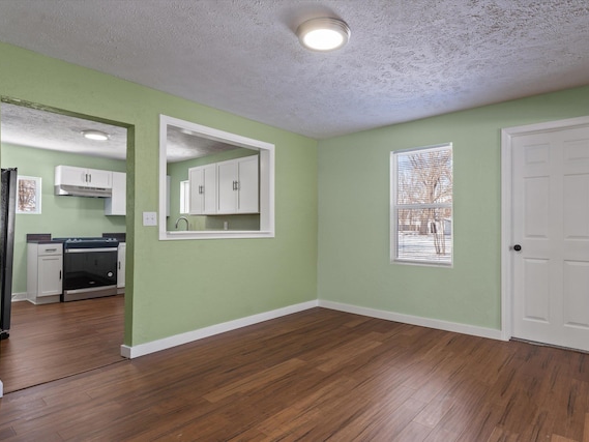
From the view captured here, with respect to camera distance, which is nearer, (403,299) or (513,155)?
(513,155)

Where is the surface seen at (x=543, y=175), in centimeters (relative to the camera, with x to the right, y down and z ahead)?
(242, -44, 334)

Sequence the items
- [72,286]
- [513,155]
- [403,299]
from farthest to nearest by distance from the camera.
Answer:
[72,286] → [403,299] → [513,155]

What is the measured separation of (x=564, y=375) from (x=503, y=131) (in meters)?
2.27

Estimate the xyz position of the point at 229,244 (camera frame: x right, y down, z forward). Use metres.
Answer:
(-0.74, 0.27, 4.05)

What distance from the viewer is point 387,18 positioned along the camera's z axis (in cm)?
217

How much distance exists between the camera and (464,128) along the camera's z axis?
12.4 ft

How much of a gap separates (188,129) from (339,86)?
157cm

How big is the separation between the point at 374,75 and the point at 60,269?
17.6 ft

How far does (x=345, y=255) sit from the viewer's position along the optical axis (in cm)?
487

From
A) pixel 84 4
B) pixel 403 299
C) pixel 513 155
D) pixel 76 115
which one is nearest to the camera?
pixel 84 4

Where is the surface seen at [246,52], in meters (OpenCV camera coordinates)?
(-0.35, -1.24, 2.62)

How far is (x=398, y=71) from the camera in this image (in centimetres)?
289

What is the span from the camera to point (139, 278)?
3.25 m

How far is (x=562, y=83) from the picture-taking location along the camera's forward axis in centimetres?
305

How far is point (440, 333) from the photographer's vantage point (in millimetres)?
3768

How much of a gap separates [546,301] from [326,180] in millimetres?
2972

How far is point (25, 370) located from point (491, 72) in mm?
4513

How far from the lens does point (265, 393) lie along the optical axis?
247cm

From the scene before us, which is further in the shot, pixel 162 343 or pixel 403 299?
pixel 403 299

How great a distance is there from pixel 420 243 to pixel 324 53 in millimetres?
2557

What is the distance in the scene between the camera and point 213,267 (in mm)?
3877

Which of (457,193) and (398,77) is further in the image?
(457,193)
